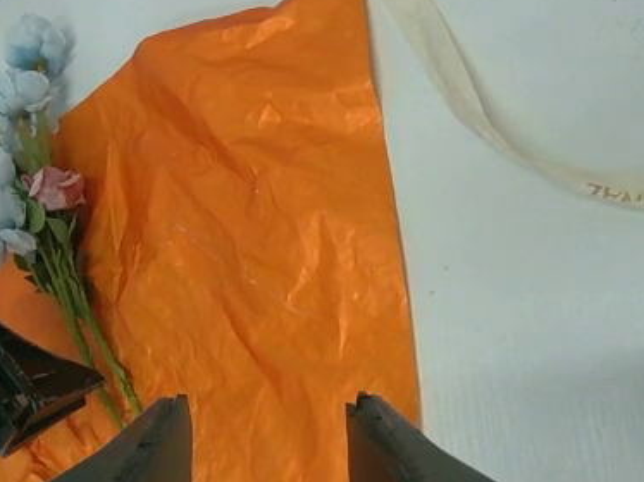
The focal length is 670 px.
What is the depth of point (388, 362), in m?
0.409
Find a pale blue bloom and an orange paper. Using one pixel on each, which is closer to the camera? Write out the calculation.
Pale blue bloom: pixel (37, 47), depth ≈ 62.0 cm
Orange paper: pixel (247, 276), depth ≈ 47.5 cm
Compare the depths: 47.5 < 62.0
Closer to the camera: orange paper
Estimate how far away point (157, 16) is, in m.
0.568
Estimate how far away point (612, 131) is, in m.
0.338
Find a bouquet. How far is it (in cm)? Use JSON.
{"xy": [21, 205], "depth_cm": 57.4}
